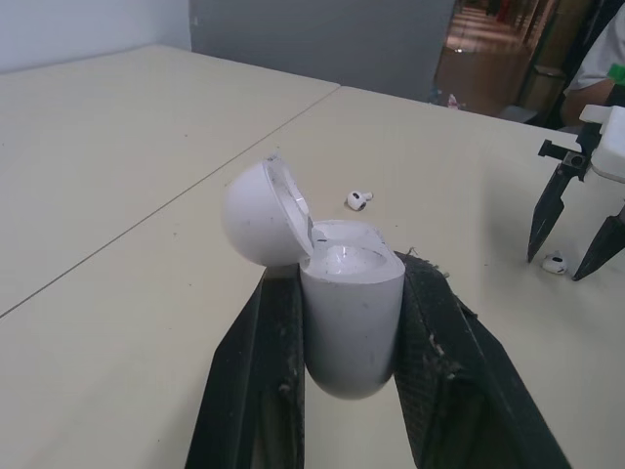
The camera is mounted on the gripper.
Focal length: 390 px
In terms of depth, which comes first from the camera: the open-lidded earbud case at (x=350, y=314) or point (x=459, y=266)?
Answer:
open-lidded earbud case at (x=350, y=314)
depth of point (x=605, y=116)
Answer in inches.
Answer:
9
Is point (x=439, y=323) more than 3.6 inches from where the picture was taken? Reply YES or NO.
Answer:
NO
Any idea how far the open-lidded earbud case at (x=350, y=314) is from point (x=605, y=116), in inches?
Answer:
10
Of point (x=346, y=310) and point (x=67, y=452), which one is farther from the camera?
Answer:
point (x=67, y=452)
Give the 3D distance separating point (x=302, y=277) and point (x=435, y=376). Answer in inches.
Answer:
1
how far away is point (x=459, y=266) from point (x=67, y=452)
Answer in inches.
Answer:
10
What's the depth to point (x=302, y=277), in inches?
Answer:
3
